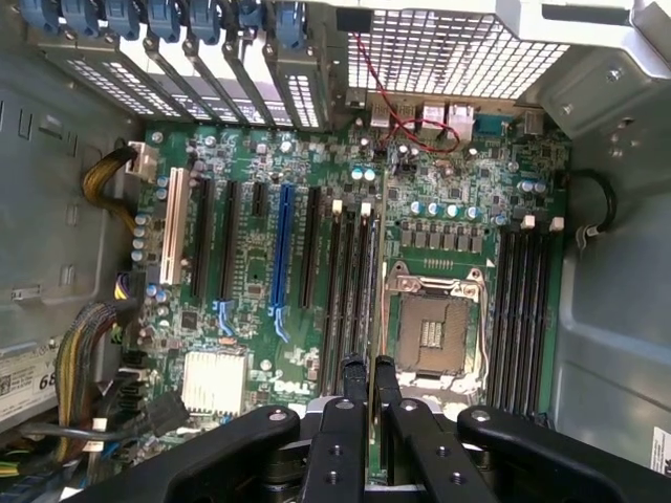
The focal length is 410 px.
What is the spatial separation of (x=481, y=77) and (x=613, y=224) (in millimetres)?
122

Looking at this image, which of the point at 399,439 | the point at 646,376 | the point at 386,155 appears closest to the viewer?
the point at 399,439

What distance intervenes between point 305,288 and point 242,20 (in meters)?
0.17

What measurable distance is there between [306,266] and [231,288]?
0.06 meters

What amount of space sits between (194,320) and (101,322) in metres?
0.08

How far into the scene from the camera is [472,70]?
9.10 inches

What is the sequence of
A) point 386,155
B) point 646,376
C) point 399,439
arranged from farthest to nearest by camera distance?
point 386,155
point 646,376
point 399,439

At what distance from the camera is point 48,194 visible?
0.762 ft

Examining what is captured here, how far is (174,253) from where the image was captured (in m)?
0.30

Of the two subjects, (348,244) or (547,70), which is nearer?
(547,70)

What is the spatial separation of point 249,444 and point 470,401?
0.25 meters

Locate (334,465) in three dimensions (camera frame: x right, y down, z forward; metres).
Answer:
(0.000, 0.041, 0.080)

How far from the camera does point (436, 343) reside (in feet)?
0.99

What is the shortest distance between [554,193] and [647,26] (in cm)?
14.7

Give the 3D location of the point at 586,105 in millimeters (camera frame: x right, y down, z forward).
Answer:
(138, -82, 223)

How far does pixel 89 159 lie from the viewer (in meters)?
0.27

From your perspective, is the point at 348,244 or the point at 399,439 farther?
the point at 348,244

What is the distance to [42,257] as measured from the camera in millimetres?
232

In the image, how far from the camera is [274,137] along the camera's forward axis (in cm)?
31.1

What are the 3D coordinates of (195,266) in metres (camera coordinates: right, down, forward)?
(-0.102, 0.008, 0.302)

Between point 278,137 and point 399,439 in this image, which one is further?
point 278,137

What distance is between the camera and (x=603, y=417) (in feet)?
0.79

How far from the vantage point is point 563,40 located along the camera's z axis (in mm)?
173
